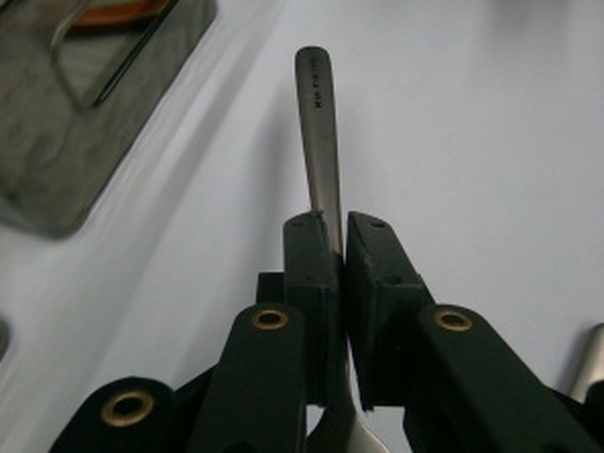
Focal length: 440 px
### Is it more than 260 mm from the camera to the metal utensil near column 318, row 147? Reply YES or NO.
NO

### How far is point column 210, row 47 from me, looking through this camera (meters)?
0.218 m, roughly.

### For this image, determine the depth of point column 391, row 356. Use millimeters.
78 mm, roughly.

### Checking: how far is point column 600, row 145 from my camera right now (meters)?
Approximately 0.191 m.

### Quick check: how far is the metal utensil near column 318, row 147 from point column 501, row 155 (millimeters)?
Just about 106 mm.

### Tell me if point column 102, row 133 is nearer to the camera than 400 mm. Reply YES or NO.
YES

